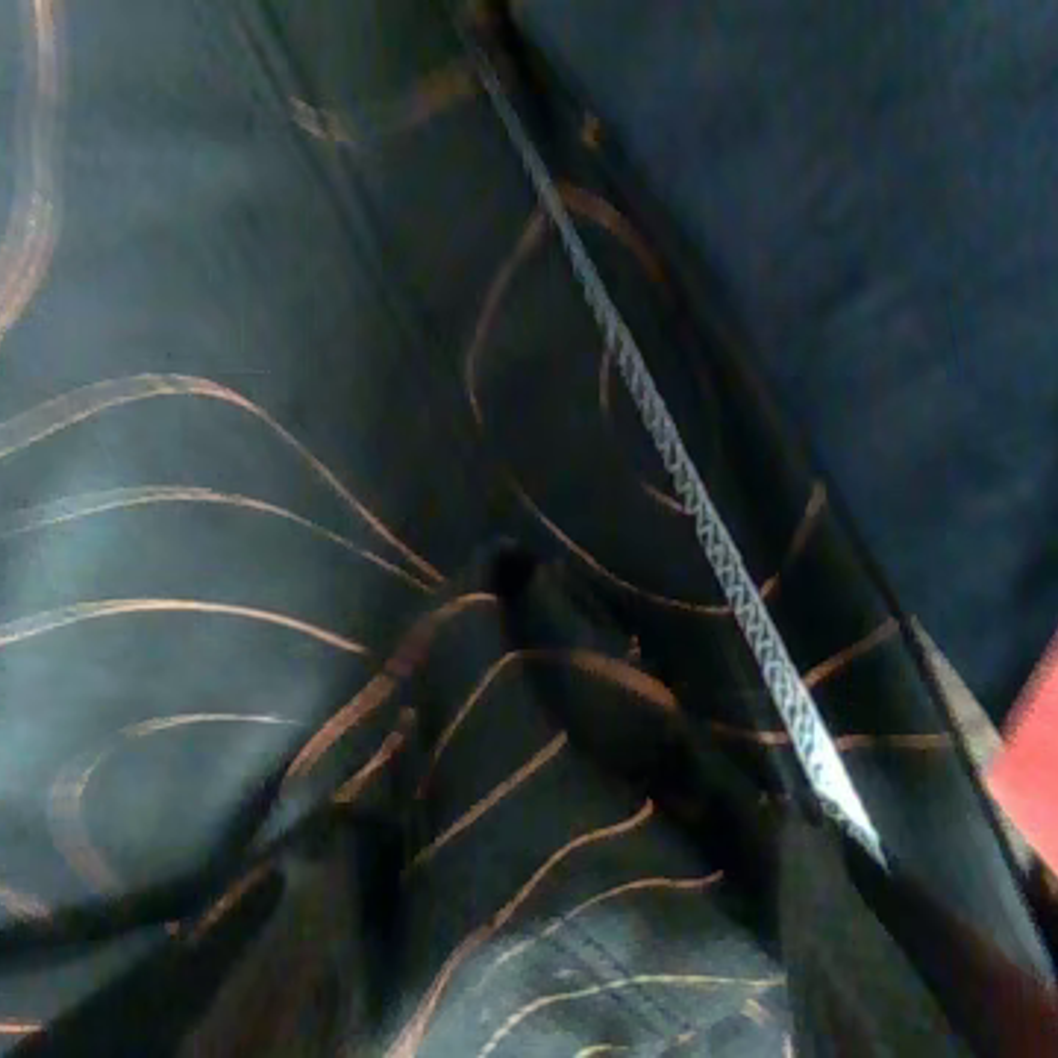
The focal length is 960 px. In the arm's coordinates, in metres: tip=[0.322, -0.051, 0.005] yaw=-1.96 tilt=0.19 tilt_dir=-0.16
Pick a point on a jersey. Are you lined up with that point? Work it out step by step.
Jersey: at (1041, 265)
Spot straight below the gripper: (562, 848)
Error right in the image ≈ 0.043 m
Error up in the image ≈ 0.060 m
Image right, in the arm's axes = (cos(yaw), sin(yaw)) = (cos(-1.96), sin(-1.96)) = (-0.379, -0.925)
Image up, in the arm's axes = (-sin(yaw), cos(yaw)) = (0.925, -0.379)
Move = error right × image right + error up × image up = 0.043 × (-0.379, -0.925) + 0.060 × (0.925, -0.379) = (0.039, -0.063) m
Target = tip + move = (0.322, -0.051) + (0.039, -0.063) = (0.361, -0.114) m
Length of the move = √(0.039² + (-0.063)²) = 0.074 m
Lined up (within 0.02 m)? 0.074 ≥ 0.02, so no
